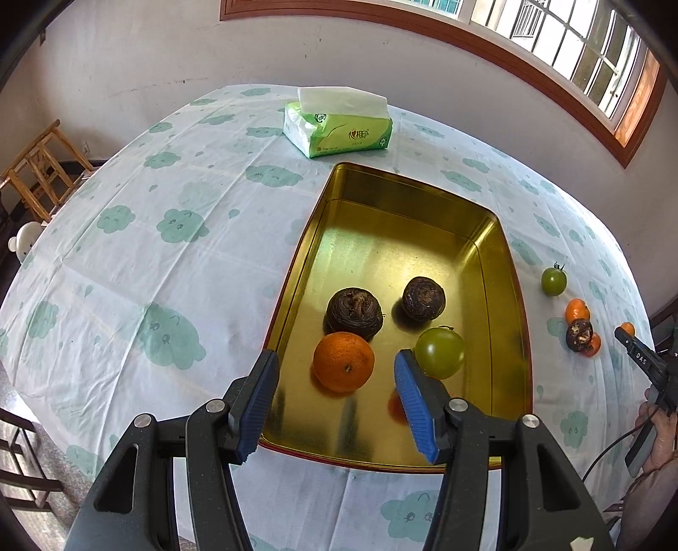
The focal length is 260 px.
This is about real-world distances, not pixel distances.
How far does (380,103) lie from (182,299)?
0.34m

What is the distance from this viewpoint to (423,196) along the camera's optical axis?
241mm

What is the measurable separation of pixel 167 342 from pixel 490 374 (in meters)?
0.26

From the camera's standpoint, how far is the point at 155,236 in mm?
211

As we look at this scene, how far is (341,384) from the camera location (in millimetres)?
147

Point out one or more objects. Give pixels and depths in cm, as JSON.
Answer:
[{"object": "gold tin tray", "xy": [504, 271], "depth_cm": 20.3}, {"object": "tissue pack", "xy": [339, 127], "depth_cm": 28.7}]

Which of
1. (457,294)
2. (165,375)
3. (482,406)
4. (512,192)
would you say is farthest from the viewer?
(512,192)

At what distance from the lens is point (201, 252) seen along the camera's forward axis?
0.688 feet

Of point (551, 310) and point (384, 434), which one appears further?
point (551, 310)

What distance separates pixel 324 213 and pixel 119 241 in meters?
0.22

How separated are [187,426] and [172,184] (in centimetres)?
29.8

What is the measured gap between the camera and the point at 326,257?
0.23m

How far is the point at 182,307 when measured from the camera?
18.0 cm

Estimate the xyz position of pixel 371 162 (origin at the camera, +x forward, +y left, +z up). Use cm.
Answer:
(32.6, -4.7, 17.1)

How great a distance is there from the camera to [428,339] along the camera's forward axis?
6.64 inches

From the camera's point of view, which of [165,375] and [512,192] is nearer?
[165,375]

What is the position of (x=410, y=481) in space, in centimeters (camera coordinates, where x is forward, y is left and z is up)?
(13.8, -5.0, -13.2)

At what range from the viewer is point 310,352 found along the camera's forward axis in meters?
0.18
